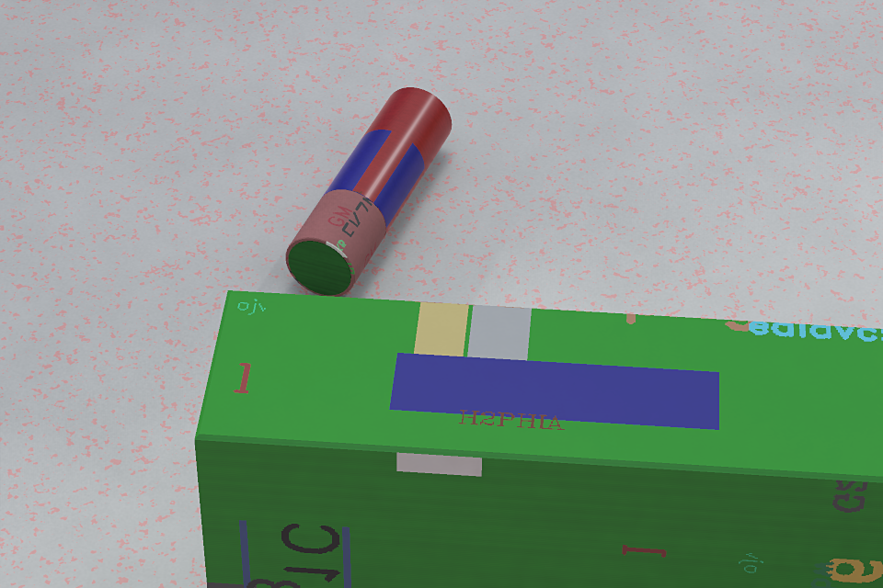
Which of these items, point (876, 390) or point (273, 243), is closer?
point (876, 390)

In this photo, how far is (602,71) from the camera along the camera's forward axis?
0.679 metres

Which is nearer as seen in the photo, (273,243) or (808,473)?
(808,473)

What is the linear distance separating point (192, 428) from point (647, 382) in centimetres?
14.8

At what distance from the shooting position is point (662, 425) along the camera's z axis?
45.4 cm

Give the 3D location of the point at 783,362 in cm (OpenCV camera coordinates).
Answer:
(6.4, 1.3, 46.7)

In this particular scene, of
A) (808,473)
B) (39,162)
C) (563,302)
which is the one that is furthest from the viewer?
(39,162)

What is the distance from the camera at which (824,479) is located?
44.6 centimetres

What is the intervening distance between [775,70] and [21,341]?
8.66 inches

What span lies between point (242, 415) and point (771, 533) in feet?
0.324

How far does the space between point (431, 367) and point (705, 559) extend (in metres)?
0.062

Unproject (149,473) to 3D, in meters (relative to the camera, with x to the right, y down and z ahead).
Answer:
(-0.066, 0.041, 0.564)

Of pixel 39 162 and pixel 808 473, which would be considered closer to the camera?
pixel 808 473

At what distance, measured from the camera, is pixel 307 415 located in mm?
456

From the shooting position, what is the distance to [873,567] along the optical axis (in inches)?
18.10

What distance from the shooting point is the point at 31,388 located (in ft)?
1.920

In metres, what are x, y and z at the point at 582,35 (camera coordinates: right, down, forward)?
(0.039, -0.071, 0.691)

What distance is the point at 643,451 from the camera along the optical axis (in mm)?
450

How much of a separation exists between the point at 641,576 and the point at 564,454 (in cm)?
3.3

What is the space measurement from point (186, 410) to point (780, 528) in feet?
0.572

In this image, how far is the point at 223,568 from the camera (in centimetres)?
47.5

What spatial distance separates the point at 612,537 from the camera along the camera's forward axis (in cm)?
46.0

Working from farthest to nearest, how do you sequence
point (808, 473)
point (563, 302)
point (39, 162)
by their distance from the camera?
1. point (39, 162)
2. point (563, 302)
3. point (808, 473)
